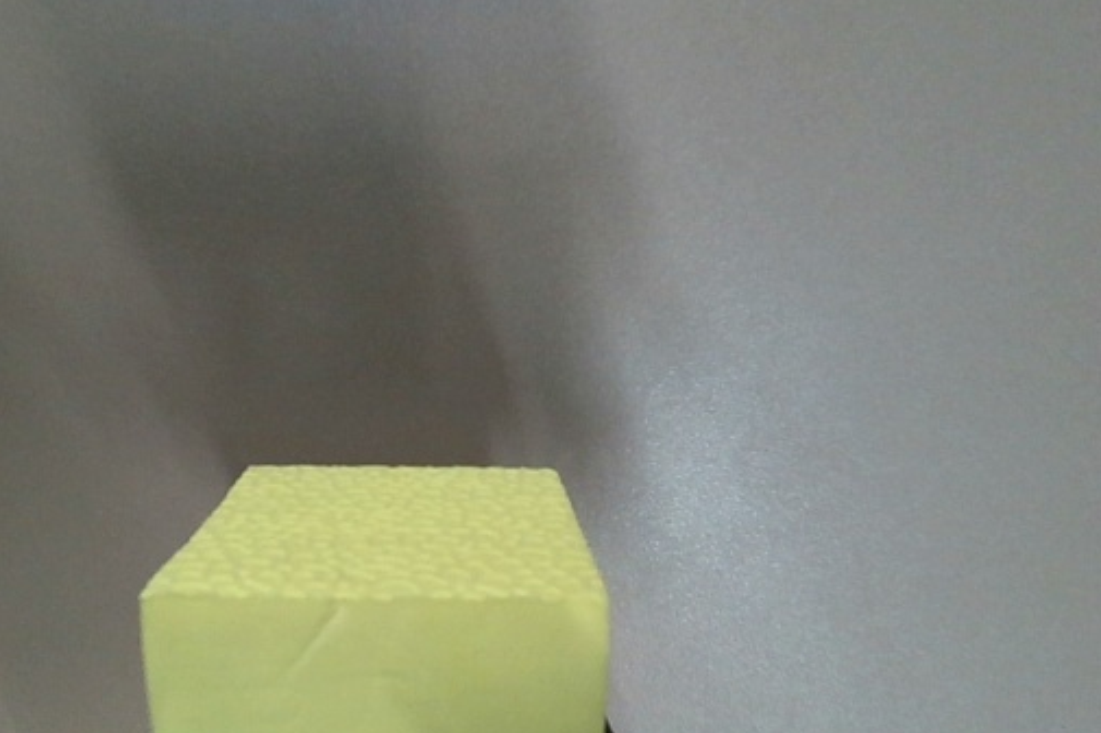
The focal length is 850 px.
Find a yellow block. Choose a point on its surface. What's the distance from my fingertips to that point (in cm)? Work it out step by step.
Where the fingertips would meet: at (401, 690), depth ~ 16.4 cm
Yellow block: at (376, 640), depth ~ 10.7 cm
Forward = object depth - fingertip depth = 10.7 - 16.4 = -5.7 cm
Right of the fingertips ~ 0.1 cm
Down from the fingertips ~ -2.7 cm
Total distance = sqrt(forward**2 + right**2 + down**2) = sqrt((-5.7)**2 + 0.1**2 + (-2.7)**2) = 6.3 cm
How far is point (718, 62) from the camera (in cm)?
20.0
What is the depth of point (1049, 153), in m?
0.195
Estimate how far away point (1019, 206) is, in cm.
19.8
